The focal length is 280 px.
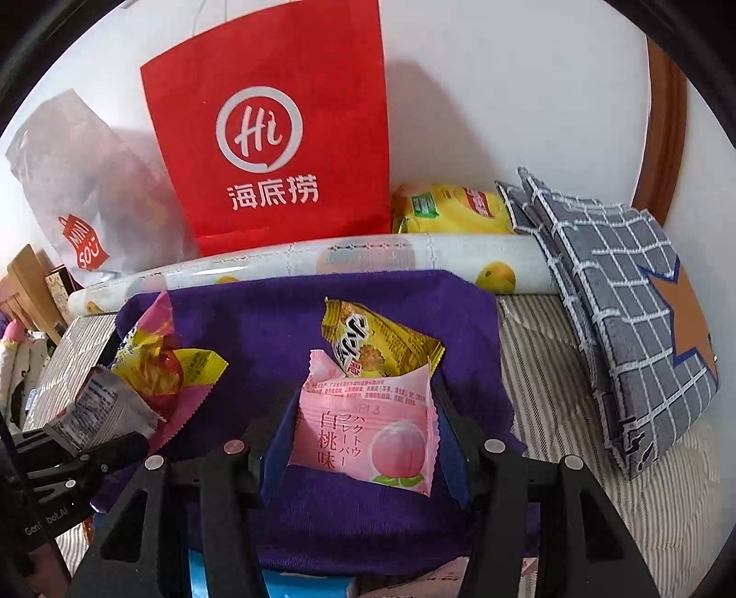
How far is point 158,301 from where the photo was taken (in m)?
0.172

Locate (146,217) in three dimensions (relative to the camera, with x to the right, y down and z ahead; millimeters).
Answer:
(-259, -122, 247)

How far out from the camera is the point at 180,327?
238 millimetres

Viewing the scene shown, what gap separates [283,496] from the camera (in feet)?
0.474

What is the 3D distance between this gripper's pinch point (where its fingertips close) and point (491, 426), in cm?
7.0

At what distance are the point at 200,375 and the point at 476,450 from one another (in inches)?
7.20

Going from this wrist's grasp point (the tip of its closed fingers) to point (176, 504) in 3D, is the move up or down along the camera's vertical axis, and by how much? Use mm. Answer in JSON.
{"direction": "down", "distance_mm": 16}

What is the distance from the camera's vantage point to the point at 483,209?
0.292m

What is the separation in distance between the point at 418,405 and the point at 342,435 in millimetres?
31

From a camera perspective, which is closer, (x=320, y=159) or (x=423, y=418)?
(x=423, y=418)

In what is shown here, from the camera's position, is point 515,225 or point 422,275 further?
point 515,225

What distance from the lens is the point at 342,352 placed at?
17.6 cm

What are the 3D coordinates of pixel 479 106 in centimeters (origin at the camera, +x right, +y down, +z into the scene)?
(14.7, -27.0, 26.0)

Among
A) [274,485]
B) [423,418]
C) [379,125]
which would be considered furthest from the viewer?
[379,125]

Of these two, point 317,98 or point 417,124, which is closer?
point 317,98

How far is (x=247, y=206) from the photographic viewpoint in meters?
0.252

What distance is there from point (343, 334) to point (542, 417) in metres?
0.157

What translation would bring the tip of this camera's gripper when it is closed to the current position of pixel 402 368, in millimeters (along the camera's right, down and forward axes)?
(23, -7, 42)

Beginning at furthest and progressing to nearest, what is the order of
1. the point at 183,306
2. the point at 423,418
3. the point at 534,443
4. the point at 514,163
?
the point at 514,163, the point at 183,306, the point at 534,443, the point at 423,418

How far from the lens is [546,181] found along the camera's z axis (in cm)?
32.0

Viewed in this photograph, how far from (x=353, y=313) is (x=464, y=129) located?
0.303m

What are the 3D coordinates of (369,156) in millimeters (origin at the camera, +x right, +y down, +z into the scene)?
(5, -138, 212)

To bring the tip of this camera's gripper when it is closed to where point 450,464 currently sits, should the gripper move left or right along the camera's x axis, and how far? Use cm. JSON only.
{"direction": "right", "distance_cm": 2.7}

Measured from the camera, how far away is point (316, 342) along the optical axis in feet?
0.731

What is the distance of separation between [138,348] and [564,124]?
535 mm

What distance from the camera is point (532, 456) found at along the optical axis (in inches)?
5.99

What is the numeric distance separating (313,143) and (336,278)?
121 millimetres
